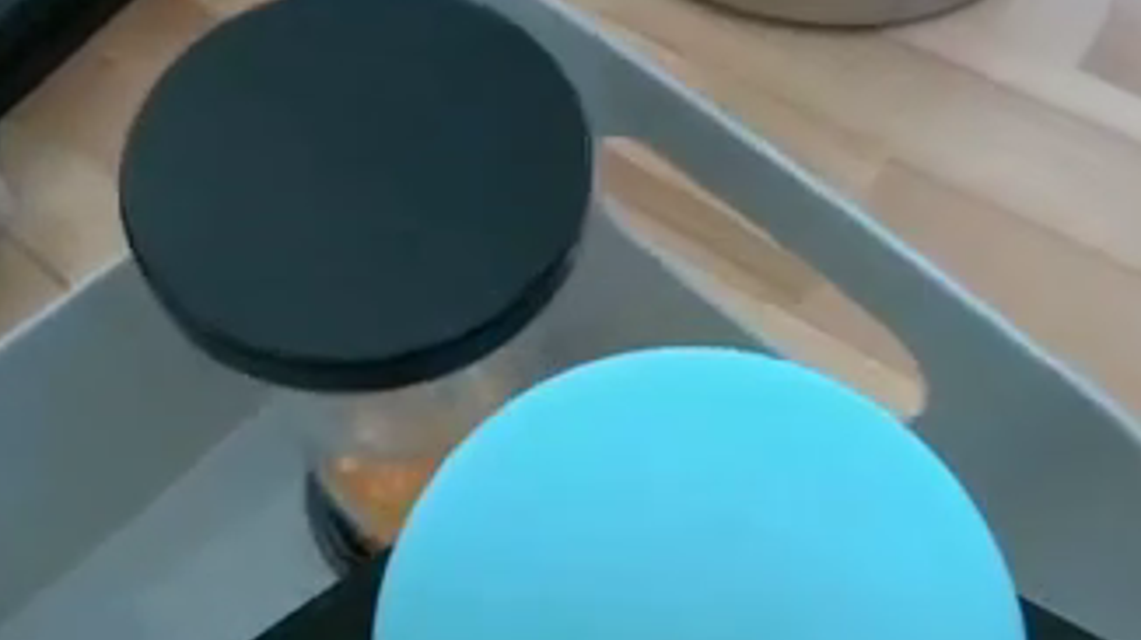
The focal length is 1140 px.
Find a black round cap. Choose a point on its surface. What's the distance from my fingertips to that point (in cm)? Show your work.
Where the fingertips would meet: pixel (654, 584), depth ≈ 11.0 cm
Black round cap: pixel (355, 176), depth ≈ 11.2 cm
Forward = object depth - fingertip depth = 11.2 - 11.0 = 0.2 cm
Right of the fingertips ≈ -2.9 cm
Down from the fingertips ≈ -4.0 cm
Distance = √(forward² + right² + down²) = √(0.2² + (-2.9)² + (-4.0)²) = 4.9 cm
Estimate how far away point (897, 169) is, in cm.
24.5
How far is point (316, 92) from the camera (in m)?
0.117
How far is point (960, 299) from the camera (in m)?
0.133
